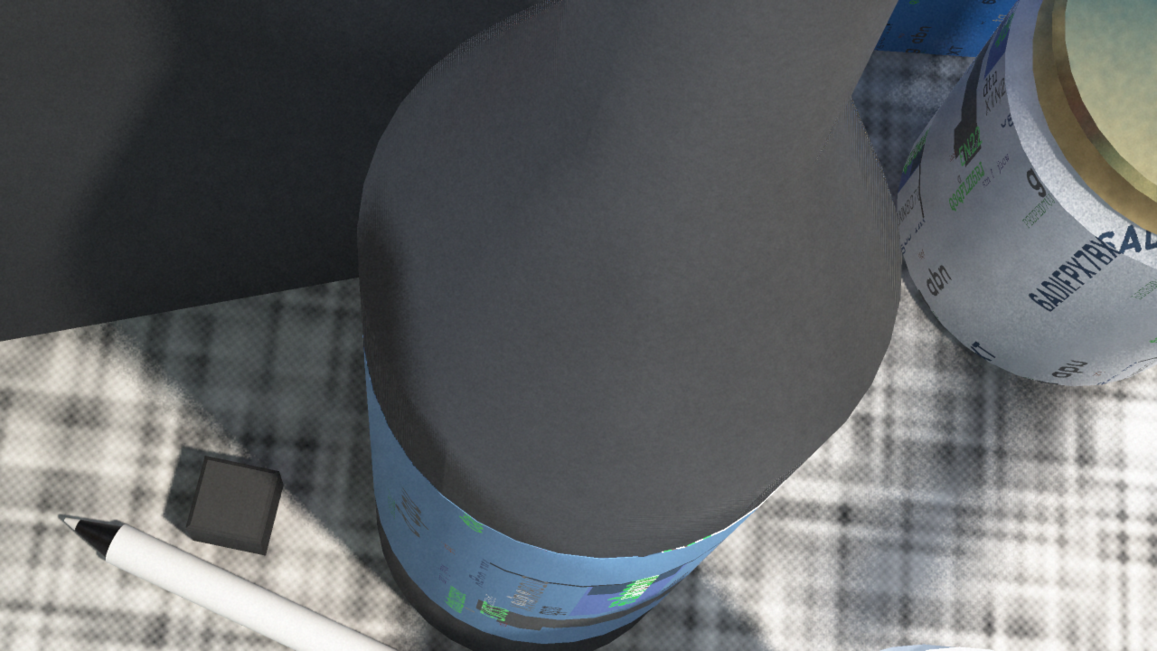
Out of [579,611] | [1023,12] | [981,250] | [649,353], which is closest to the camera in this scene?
[649,353]

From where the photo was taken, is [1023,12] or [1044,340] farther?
[1044,340]

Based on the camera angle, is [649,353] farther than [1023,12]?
No

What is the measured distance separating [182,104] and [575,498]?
0.131 meters

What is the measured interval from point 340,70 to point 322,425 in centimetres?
12.4

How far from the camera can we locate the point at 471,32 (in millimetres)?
306

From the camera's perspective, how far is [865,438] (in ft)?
1.384

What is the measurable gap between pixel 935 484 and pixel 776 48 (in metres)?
0.292

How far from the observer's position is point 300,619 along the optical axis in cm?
38.5

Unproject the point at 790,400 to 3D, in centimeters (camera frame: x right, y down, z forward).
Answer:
(2.7, 0.9, 21.1)

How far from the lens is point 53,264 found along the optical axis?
1.206 feet

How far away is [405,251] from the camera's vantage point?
8.41 inches

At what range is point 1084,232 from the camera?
349 millimetres

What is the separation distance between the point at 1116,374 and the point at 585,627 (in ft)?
0.534

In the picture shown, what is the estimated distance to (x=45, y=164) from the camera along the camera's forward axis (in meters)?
0.319

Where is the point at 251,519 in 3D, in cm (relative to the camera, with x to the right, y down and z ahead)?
(-7.5, 4.4, 38.3)

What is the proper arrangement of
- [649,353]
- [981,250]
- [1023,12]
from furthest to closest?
[981,250], [1023,12], [649,353]

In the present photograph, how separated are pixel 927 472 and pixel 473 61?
9.60 inches

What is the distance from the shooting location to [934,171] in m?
0.404

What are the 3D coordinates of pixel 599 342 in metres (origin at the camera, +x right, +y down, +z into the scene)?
(0.002, 0.002, 0.195)

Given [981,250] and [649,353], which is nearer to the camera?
[649,353]

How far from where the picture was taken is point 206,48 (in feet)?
0.949
